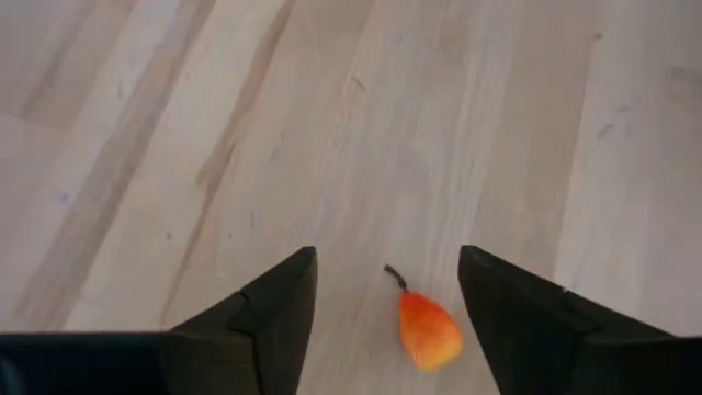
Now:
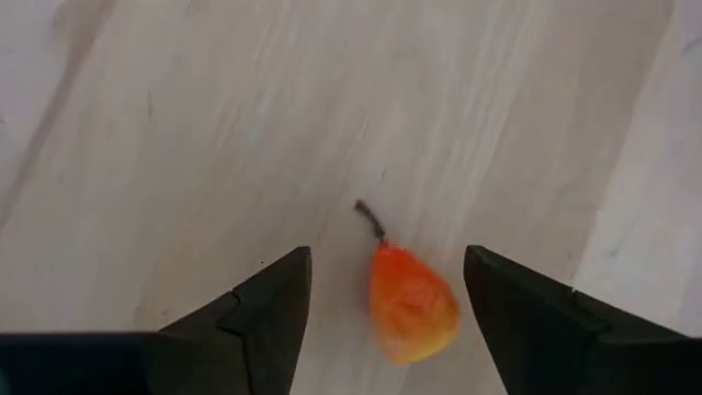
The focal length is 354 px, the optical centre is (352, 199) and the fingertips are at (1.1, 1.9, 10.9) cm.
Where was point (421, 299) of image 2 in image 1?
[433, 324]
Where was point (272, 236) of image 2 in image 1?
[333, 296]
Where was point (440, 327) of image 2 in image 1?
[449, 343]
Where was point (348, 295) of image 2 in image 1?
[388, 335]
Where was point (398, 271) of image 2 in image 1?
[417, 308]
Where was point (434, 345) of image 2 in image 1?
[446, 354]
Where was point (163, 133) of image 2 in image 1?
[261, 236]
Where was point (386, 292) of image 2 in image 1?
[409, 322]
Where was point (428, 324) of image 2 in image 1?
[439, 340]
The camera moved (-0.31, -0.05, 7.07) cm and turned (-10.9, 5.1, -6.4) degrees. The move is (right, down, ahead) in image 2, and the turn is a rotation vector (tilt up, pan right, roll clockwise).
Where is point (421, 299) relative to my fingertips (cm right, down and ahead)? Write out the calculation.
Same point in image 1: (433, 324)
Lens distortion: small
Corrected for the turn = (433, 324) rotated by (10.9, -5.1, 6.4) degrees = (387, 257)
Parallax in y = 257 - 299 = -42 px
Pixels from centre = 257 - 199 = 58 px
Depth = (focal length · move down - pixels from centre · move ahead) / parallax = (354 · (-0.05) - 58 · 7.07) / (-42) = (-17.7 - 410.06) / (-42) = -427.76 / (-42) = 10.2 cm
Right of the camera = (x - centre x) · depth / focal length = (421 - 352) · 10.2 / 354 = 2.0 cm
Down from the camera = (y - centre y) · depth / focal length = (299 - 199) · 10.2 / 354 = 2.9 cm
From the fingertips = (right, down, depth) - fingertips = (2.0, 2.9, 10.2) - (1.1, 1.9, 10.9) = (0.9, 1.0, -0.7) cm
Would the fingertips close on that exact spot? yes
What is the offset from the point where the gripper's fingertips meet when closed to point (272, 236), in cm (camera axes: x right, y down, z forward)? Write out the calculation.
Same point in image 1: (333, 296)
Lens distortion: small
Corrected for the turn = (333, 296) rotated by (10.9, -5.1, 6.4) degrees = (295, 223)
Parallax in x = 295 - 272 = 23 px
Pixels from centre = 295 - 352 = -57 px
Depth = (focal length · move right - pixels from centre · move ahead) / parallax = (354 · (-0.31) - (-57) · 7.07) / 23 = (-109.74 - (-402.99)) / 23 = 293.25 / 23 = 12.8 cm
Right of the camera = (x - centre x) · depth / focal length = (272 - 352) · 12.8 / 354 = -2.9 cm
Down from the camera = (y - centre y) · depth / focal length = (236 - 199) · 12.8 / 354 = 1.3 cm
From the fingertips = (right, down, depth) - fingertips = (-2.9, 1.3, 12.8) - (1.1, 1.9, 10.9) = (-4.0, -0.6, 1.9) cm
Would the fingertips close on that exact spot? no
